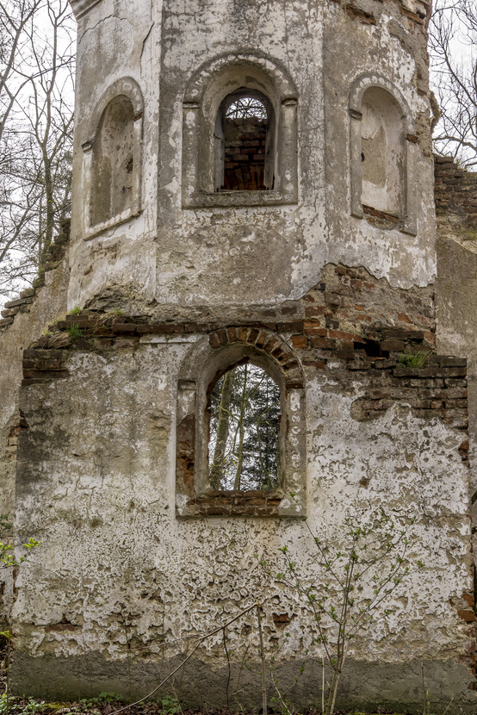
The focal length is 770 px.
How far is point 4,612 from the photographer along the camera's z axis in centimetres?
772

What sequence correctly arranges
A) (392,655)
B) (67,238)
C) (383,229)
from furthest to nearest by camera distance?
(67,238)
(383,229)
(392,655)

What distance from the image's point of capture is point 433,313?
267 inches

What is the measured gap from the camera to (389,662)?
5.45 m

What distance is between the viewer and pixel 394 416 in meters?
5.81

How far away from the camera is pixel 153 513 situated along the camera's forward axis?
5.76 metres

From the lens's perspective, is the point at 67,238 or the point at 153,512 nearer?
the point at 153,512

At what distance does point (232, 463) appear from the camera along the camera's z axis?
483 inches

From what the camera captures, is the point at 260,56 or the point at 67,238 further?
the point at 67,238

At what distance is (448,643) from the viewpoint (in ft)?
18.0

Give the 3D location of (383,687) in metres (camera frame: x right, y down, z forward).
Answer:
(1.03, 2.33, 5.42)

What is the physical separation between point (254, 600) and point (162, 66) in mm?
4399

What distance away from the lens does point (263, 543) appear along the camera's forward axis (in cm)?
561

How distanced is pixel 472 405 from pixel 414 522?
93.3 inches

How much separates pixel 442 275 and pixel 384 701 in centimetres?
428

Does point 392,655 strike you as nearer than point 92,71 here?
Yes

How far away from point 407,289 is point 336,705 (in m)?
3.37

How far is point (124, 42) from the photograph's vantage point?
22.7 feet

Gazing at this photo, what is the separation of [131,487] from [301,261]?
2202 millimetres

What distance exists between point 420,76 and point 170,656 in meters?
5.54

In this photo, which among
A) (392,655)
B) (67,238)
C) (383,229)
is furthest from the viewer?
(67,238)

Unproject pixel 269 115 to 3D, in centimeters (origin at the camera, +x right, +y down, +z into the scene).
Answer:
(28, -216, 682)

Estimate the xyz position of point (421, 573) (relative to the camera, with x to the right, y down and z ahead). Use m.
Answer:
(1.33, 1.57, 5.56)
